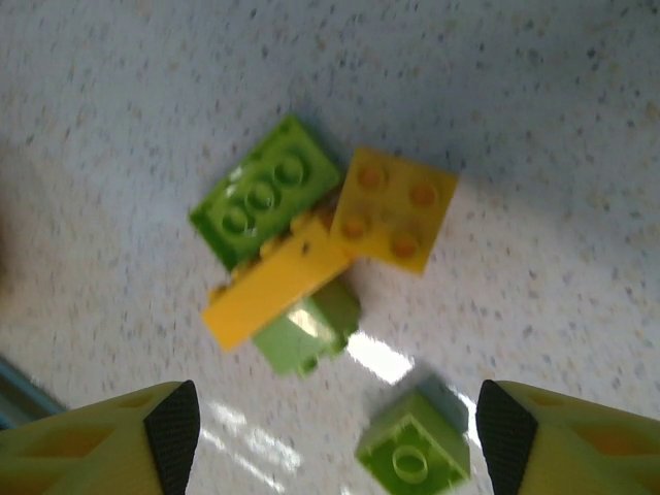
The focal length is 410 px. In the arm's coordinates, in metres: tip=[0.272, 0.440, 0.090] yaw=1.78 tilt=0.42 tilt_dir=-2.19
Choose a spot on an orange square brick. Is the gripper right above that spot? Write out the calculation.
Orange square brick: at (397, 212)
Going straight down, the gripper lands at: (391, 307)
Error right in the image ≈ 0.009 m
Error up in the image ≈ 0.041 m
Image right, in the arm's axes = (cos(yaw), sin(yaw)) = (cos(1.78), sin(1.78)) = (-0.208, 0.978)
Image up, in the arm's axes = (-sin(yaw), cos(yaw)) = (-0.978, -0.208)
Move = error right × image right + error up × image up = 0.009 × (-0.208, 0.978) + 0.041 × (-0.978, -0.208) = (-0.042, 0.000) m
Goal = tip + move = (0.272, 0.440) + (-0.042, 0.000) = (0.230, 0.440) m
Length of the move = √((-0.042)² + 0.000²) = 0.042 m
Lined up (within 0.02 m)? 0.042 ≥ 0.02, so no
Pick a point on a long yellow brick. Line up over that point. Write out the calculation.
Long yellow brick: at (273, 289)
Going straight down, the gripper lands at: (391, 307)
Error right in the image ≈ -0.037 m
Error up in the image ≈ 0.013 m
Image right, in the arm's axes = (cos(yaw), sin(yaw)) = (cos(1.78), sin(1.78)) = (-0.208, 0.978)
Image up, in the arm's axes = (-sin(yaw), cos(yaw)) = (-0.978, -0.208)
Move = error right × image right + error up × image up = -0.037 × (-0.208, 0.978) + 0.013 × (-0.978, -0.208) = (-0.005, -0.039) m
Goal = tip + move = (0.272, 0.440) + (-0.005, -0.039) = (0.267, 0.401) m
Length of the move = √((-0.005)² + (-0.039)²) = 0.039 m
Lined up before moving (within 0.02 m)? 0.039 ≥ 0.02, so no
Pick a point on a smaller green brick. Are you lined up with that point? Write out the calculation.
Smaller green brick: at (308, 328)
Going straight down, the gripper lands at: (391, 307)
Error right in the image ≈ -0.024 m
Error up in the image ≈ -0.001 m
Image right, in the arm's axes = (cos(yaw), sin(yaw)) = (cos(1.78), sin(1.78)) = (-0.208, 0.978)
Image up, in the arm's axes = (-sin(yaw), cos(yaw)) = (-0.978, -0.208)
Move = error right × image right + error up × image up = -0.024 × (-0.208, 0.978) + (-0.001) × (-0.978, -0.208) = (0.006, -0.023) m
Goal = tip + move = (0.272, 0.440) + (0.006, -0.023) = (0.278, 0.417) m
Length of the move = √(0.006² + (-0.023)²) = 0.024 m
Lined up (within 0.02 m)? 0.024 ≥ 0.02, so no
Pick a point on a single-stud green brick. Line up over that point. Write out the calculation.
Single-stud green brick: at (414, 453)
Going straight down, the gripper lands at: (391, 307)
Error right in the image ≈ 0.012 m
Error up in the image ≈ -0.053 m
Image right, in the arm's axes = (cos(yaw), sin(yaw)) = (cos(1.78), sin(1.78)) = (-0.208, 0.978)
Image up, in the arm's axes = (-sin(yaw), cos(yaw)) = (-0.978, -0.208)
Move = error right × image right + error up × image up = 0.012 × (-0.208, 0.978) + (-0.053) × (-0.978, -0.208) = (0.049, 0.023) m
Goal = tip + move = (0.272, 0.440) + (0.049, 0.023) = (0.321, 0.463) m
Length of the move = √(0.049² + 0.023²) = 0.054 m
Lined up before moving (within 0.02 m)? 0.054 ≥ 0.02, so no
